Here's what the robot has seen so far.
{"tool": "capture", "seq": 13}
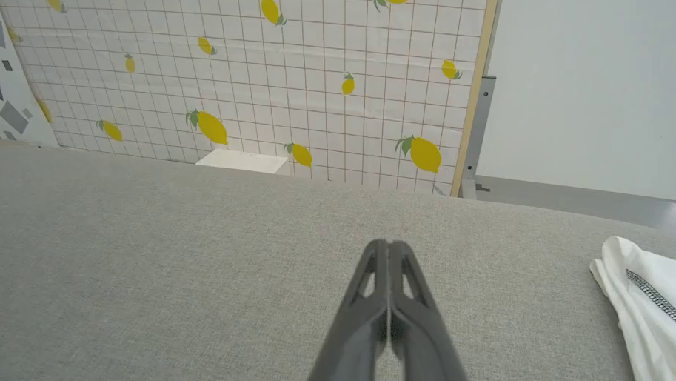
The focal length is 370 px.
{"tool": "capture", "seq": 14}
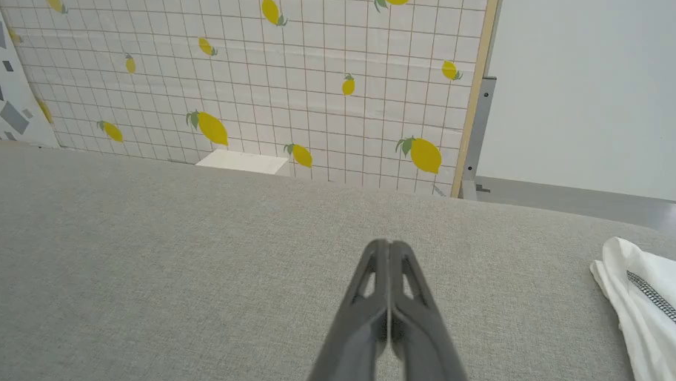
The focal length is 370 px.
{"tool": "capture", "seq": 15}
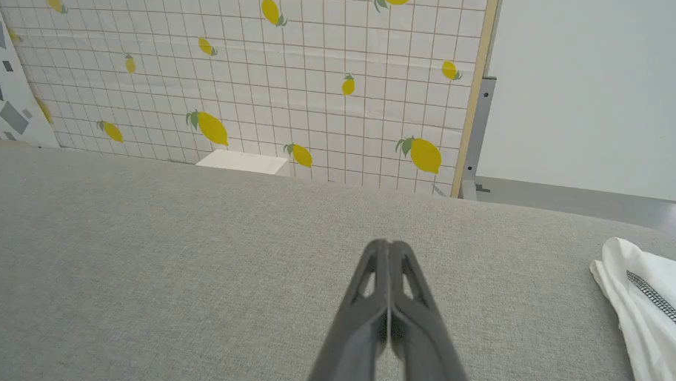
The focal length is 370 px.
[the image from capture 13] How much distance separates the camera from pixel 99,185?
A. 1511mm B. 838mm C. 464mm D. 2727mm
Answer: C
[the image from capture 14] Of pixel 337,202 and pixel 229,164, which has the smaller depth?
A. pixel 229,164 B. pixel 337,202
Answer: B
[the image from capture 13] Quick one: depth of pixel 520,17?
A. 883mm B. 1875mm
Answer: A
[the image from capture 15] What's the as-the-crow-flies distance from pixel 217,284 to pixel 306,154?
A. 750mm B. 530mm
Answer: A
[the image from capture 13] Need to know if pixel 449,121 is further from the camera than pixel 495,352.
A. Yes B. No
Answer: A
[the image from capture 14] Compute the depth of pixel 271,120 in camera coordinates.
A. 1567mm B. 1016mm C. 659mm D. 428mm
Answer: B
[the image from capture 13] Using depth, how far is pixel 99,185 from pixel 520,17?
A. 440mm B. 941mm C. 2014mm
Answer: B
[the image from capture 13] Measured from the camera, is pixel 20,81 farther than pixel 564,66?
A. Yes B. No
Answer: A
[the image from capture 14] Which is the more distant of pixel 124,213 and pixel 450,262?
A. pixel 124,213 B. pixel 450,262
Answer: A
